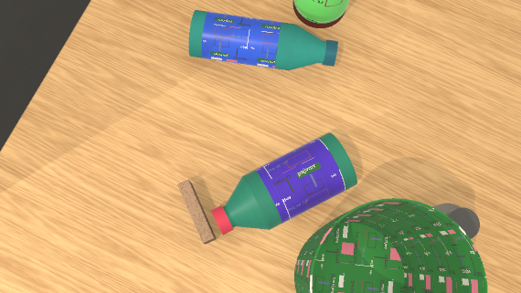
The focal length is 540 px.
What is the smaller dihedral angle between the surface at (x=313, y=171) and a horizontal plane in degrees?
1°
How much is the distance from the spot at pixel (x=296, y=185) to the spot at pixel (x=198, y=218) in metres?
0.113 m
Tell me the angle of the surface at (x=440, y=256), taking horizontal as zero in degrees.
89°
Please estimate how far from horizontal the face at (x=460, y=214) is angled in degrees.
0°
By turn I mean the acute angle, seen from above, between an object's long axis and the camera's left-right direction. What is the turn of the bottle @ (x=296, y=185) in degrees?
27°
